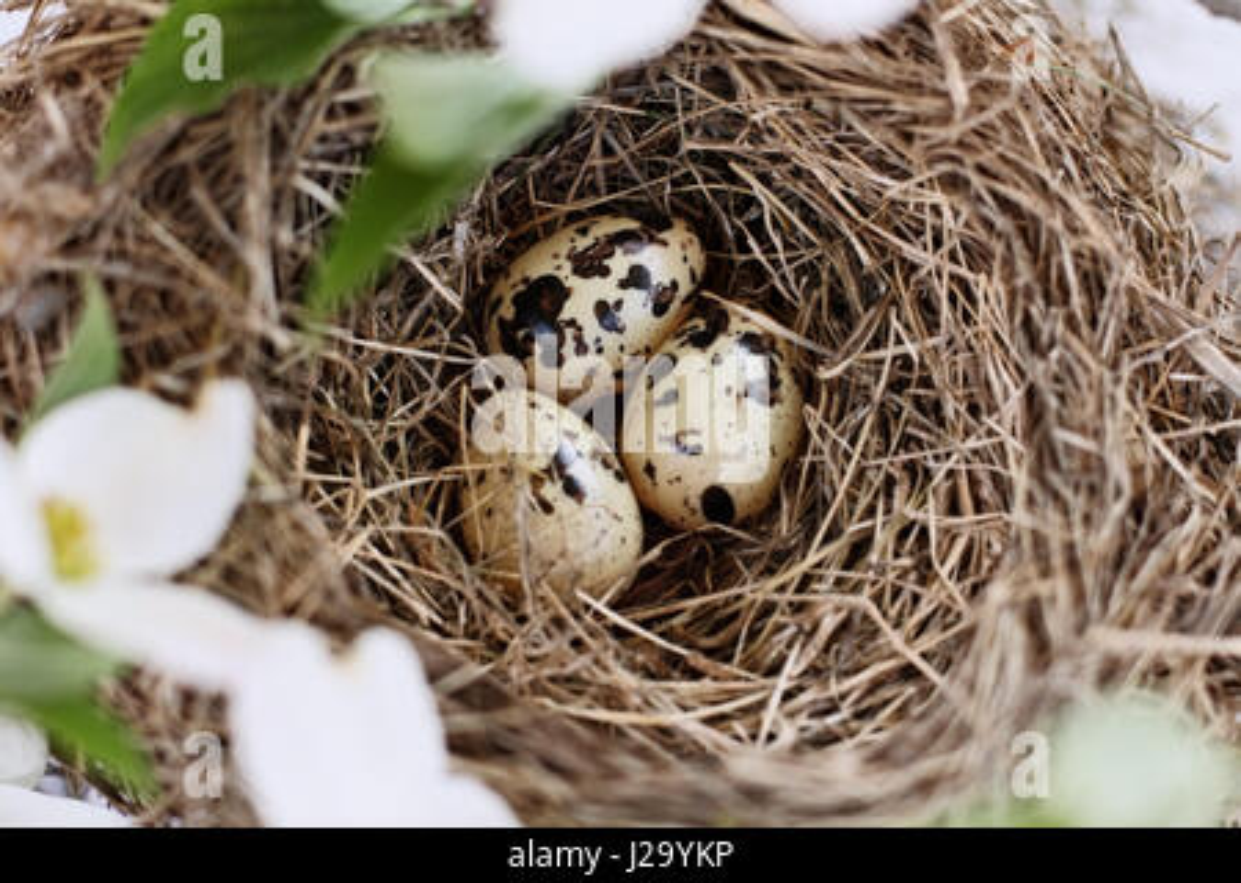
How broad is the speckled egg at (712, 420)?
Approximately 1.1 inches.

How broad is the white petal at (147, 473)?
Approximately 1.1 inches.

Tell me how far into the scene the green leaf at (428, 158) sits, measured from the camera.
Approximately 11.7 inches.

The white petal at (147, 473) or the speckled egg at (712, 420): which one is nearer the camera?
The white petal.

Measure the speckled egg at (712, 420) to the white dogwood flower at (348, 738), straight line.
Approximately 5.1 inches.

